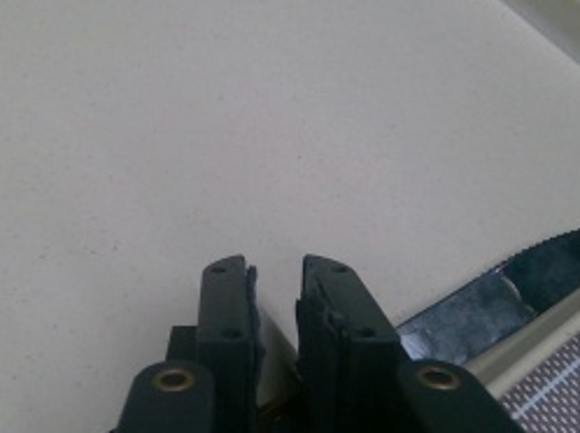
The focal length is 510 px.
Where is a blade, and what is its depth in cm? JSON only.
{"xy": [485, 310], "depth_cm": 11.7}
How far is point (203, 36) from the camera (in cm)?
15.6
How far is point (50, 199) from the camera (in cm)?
12.4
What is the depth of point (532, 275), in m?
0.123
